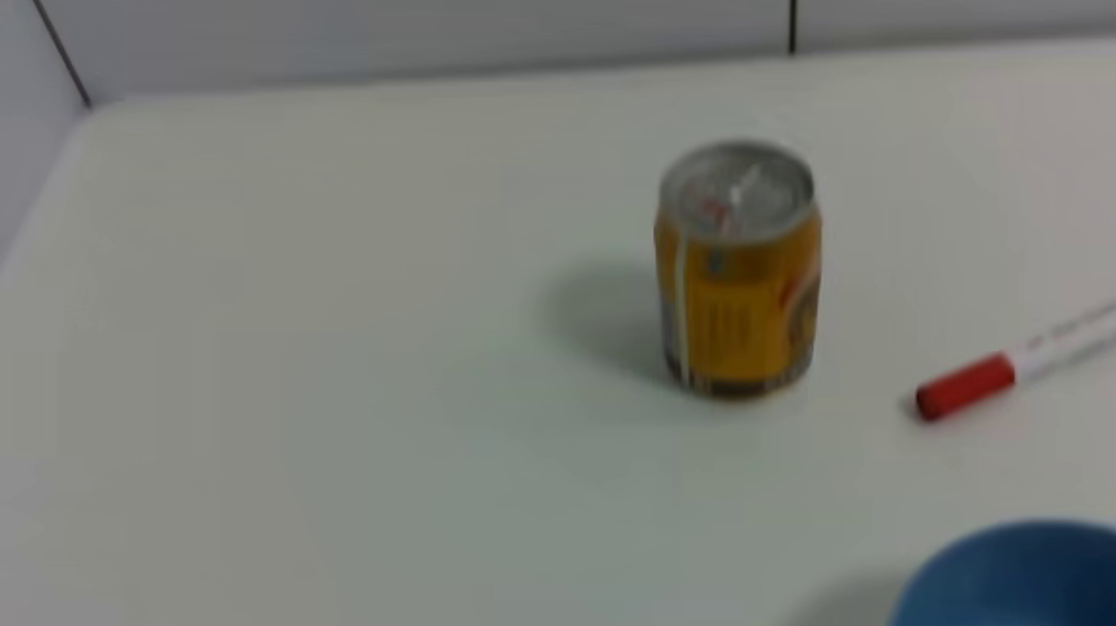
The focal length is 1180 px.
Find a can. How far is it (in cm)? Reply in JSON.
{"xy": [738, 211], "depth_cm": 46.1}
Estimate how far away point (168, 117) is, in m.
0.69
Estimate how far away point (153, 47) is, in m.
0.69
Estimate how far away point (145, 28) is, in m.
0.68
